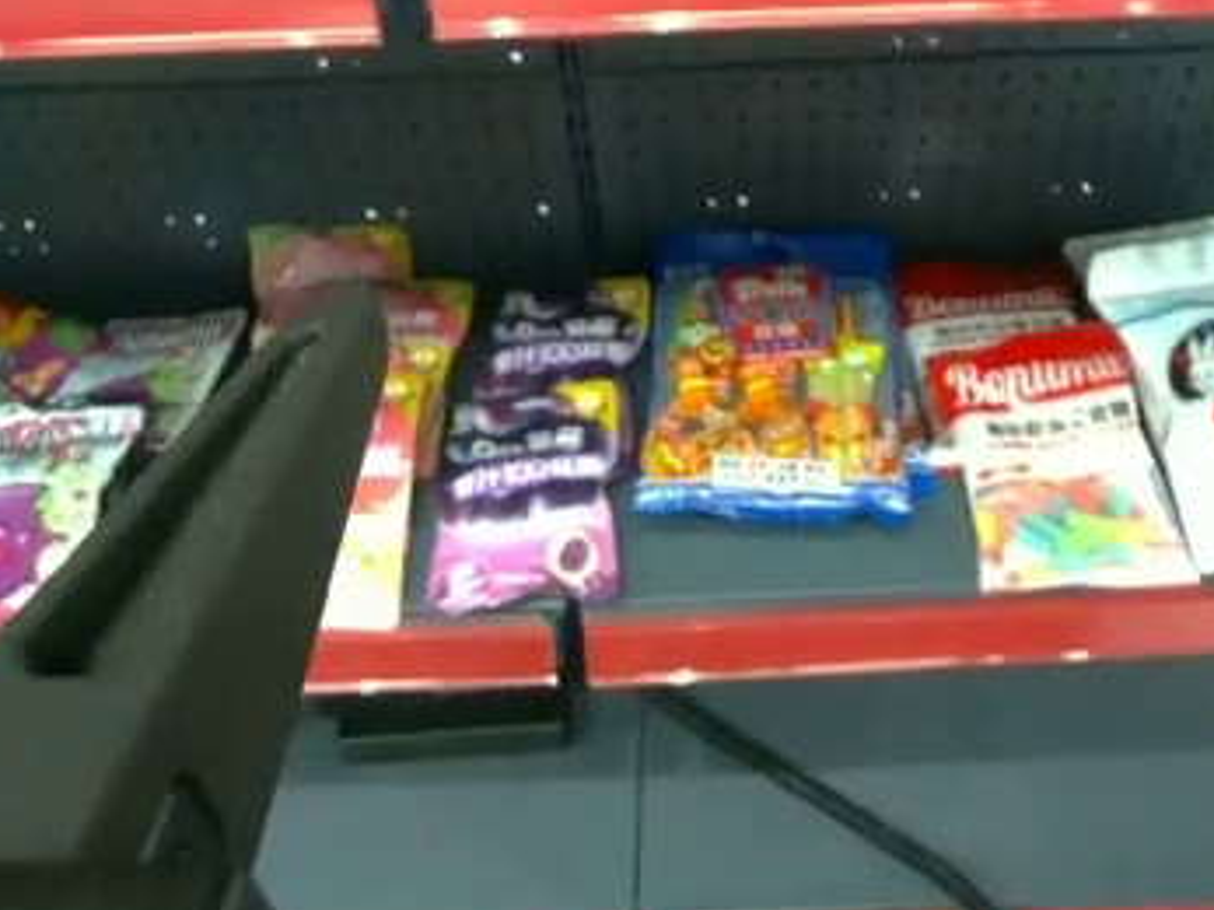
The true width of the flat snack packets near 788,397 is 15.5 centimeters.
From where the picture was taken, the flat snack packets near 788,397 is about 69.7 centimeters away.
